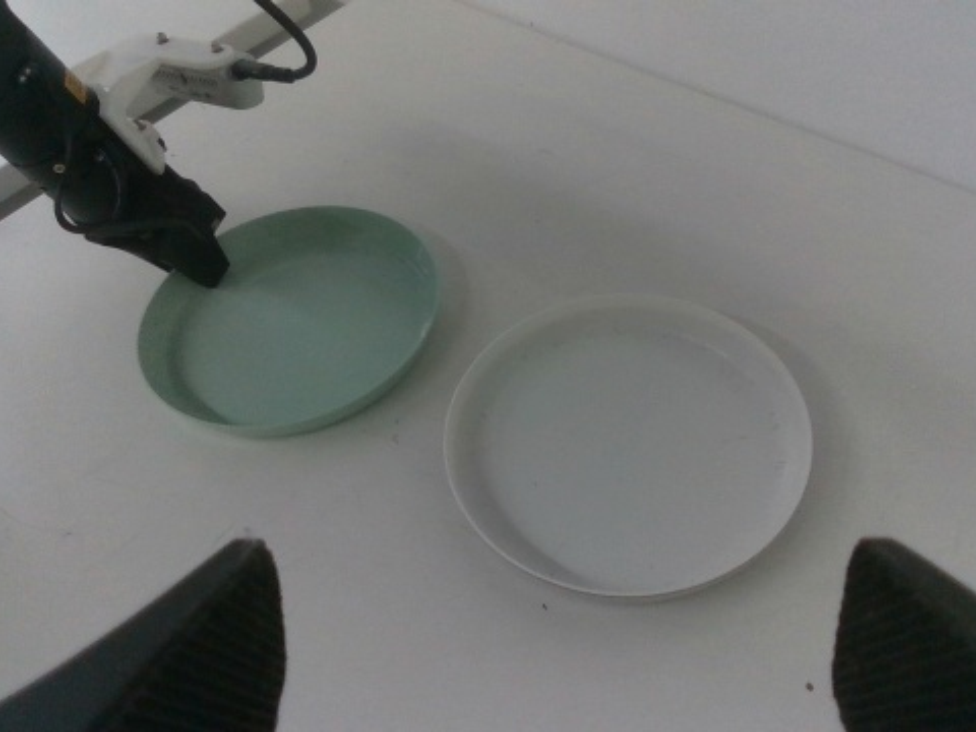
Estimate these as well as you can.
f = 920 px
1. Tell me if the white bowl at (631, 440) would slide into a 30 centimeters opening without touching the sides. (Y/N)
Y
2. Identify whichever of the mint green bowl at (301, 316) and the white bowl at (631, 440) lies farther from the camera.
mint green bowl
3. Work out how far the white bowl at (631, 440) is from the mint green bowl at (301, 316). Measure in centimetres. Number only.
22.9
